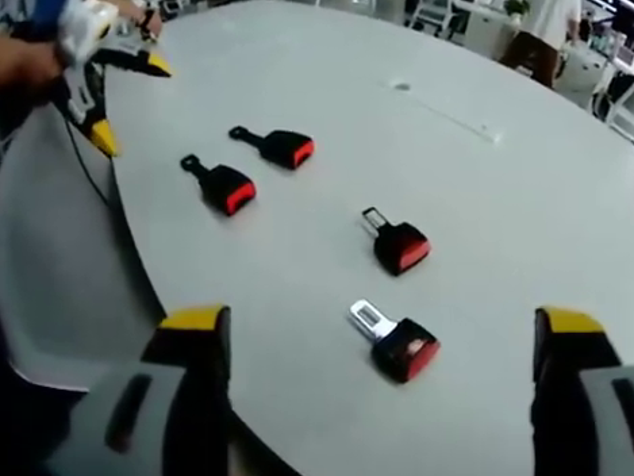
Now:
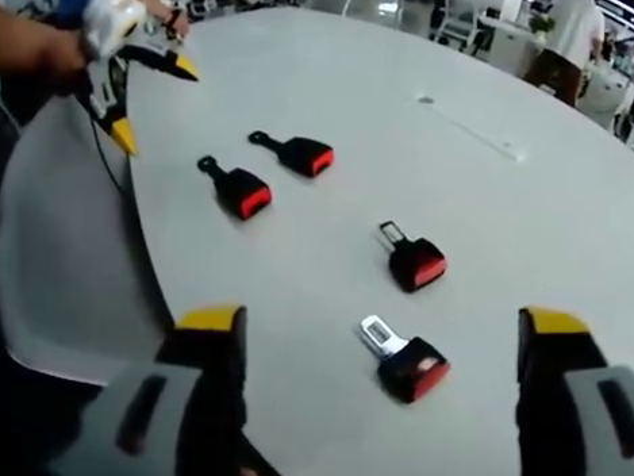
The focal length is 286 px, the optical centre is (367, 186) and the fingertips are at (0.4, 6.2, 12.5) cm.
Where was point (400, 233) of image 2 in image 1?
[383, 218]
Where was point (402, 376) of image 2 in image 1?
[394, 357]
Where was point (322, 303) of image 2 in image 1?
[311, 291]
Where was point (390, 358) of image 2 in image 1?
[381, 340]
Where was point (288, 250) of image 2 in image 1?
[274, 243]
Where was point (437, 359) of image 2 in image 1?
[427, 338]
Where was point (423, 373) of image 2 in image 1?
[414, 354]
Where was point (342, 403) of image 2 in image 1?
[338, 387]
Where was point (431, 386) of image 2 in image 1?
[424, 365]
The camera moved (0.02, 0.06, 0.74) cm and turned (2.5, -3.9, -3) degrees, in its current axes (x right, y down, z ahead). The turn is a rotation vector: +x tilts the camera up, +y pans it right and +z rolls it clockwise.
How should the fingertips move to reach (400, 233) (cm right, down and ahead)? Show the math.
Match in image 1: (383, 218)
Lens distortion: small
With the camera's turn undone = (383, 218) rotated by (-2.5, 3.9, 3) degrees = (401, 232)
Disparity in x = 401 - 400 = 1 px, too small to triangulate
Estimated depth ≈ 33.3 cm
Right of the camera = (x - centre x) × depth / focal length = (400 - 367) × 33.3 / 286 = 3.8 cm
Down from the camera = (y - centre y) × depth / focal length = (233 - 186) × 33.3 / 286 = 5.5 cm
Offset = (right, down, depth) - fingertips = (3.8, 5.5, 33.3) - (0.4, 6.2, 12.5) = (3.4, -0.7, 20.8) cm
Would closing now pinch that exact spot? no
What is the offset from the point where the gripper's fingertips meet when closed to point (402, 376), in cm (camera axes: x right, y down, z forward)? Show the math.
Match in image 1: (394, 357)
Lens distortion: too large to triangulate
Estimated depth ≈ 19.3 cm
Right of the camera ≈ 2.8 cm
Down from the camera ≈ 15.3 cm
Offset = (right, down, depth) - fingertips = (2.8, 15.3, 19.3) - (0.4, 6.2, 12.5) = (2.4, 9.1, 6.8) cm
Would closing now pinch that exact spot? no
